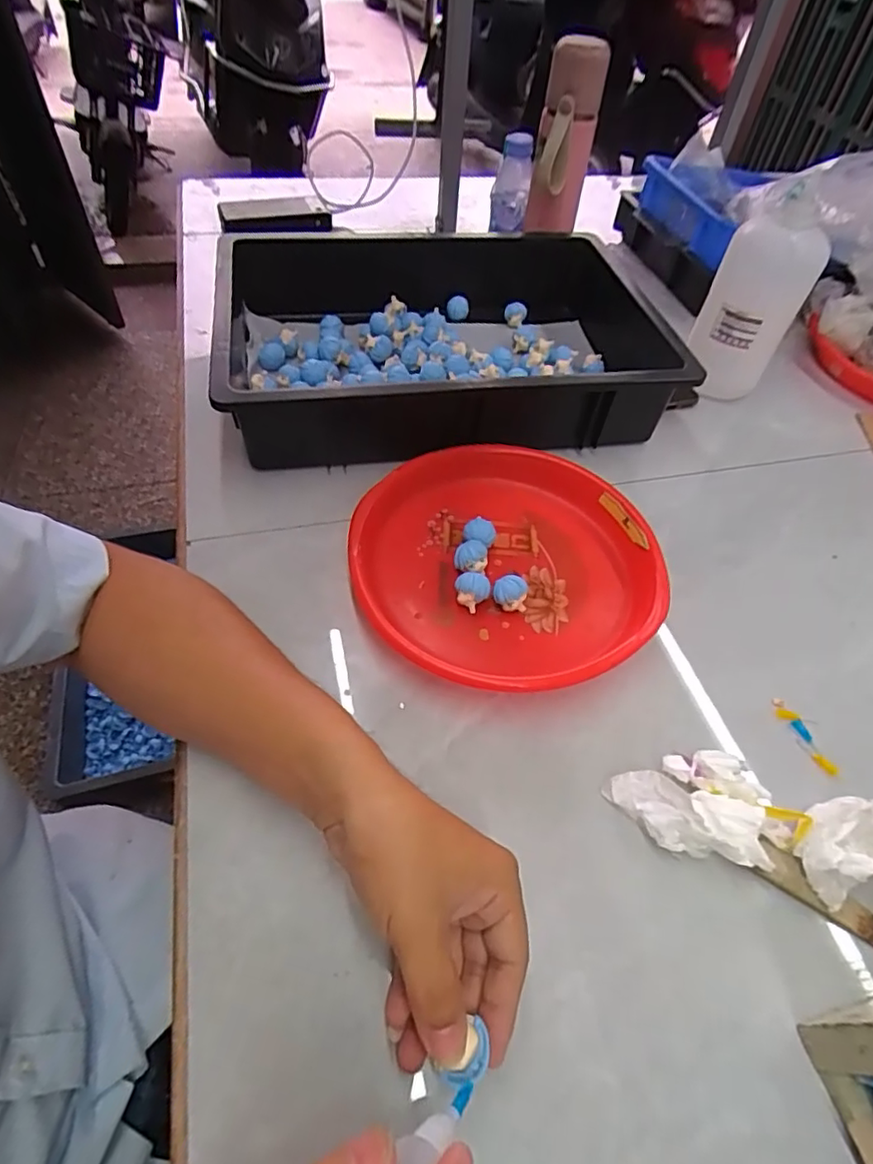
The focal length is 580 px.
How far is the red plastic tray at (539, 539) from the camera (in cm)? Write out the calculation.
Opposite edges: (347, 567), (667, 569)
True span ≈ 26.9 cm
Span in pixels = √((667 − 347)² + (569 − 567)²) = 320 px
Distance from the camera = focal length × true span / span in pixels = 580 × 26.9 / 320 = 48.8 cm
